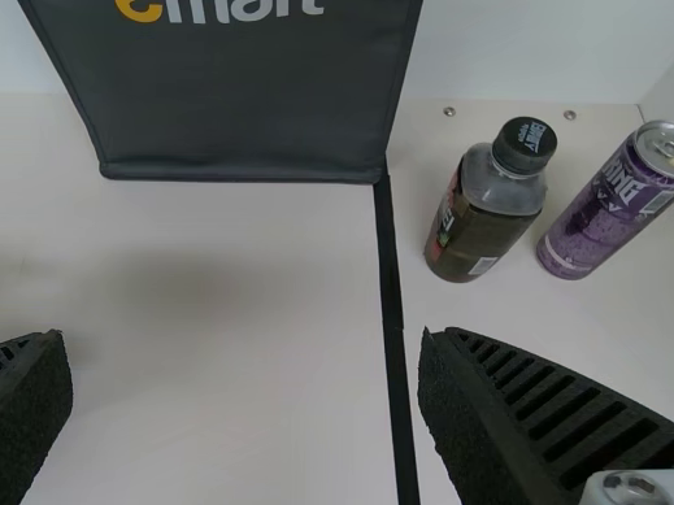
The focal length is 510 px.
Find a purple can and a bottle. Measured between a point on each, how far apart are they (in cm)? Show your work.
Purple can: at (618, 200), depth ≈ 39.7 cm
Bottle: at (485, 208), depth ≈ 38.9 cm
Difference in the image plane ≈ 11.0 cm
Depth difference = 39.7 - 38.9 = 0.8 cm
Straight-line distance = √(difference in the image plane² + depth difference²) = √(11.0² + 0.8²) = 11.0 cm
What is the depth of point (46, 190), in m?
0.54
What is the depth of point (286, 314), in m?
0.48
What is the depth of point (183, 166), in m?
0.53
